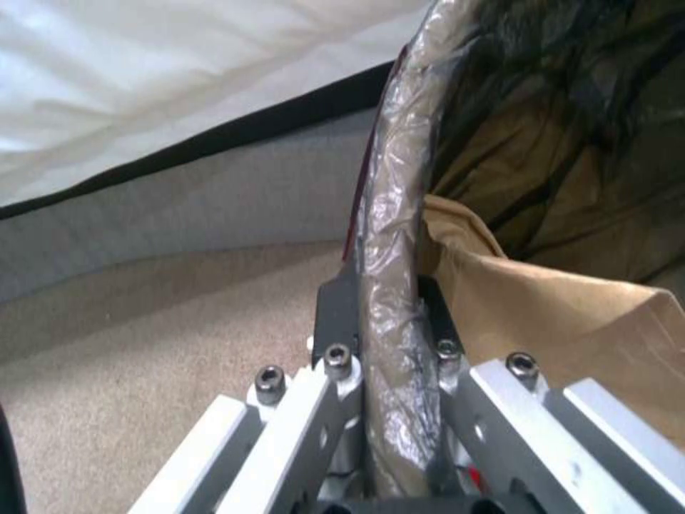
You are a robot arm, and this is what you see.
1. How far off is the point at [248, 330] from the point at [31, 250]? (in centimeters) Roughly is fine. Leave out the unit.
35
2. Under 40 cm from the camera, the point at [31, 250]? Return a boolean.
false
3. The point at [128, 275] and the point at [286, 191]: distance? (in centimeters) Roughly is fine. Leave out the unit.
31
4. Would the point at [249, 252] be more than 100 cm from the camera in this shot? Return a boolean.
false
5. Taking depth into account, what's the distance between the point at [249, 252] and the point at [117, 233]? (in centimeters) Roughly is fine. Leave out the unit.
20
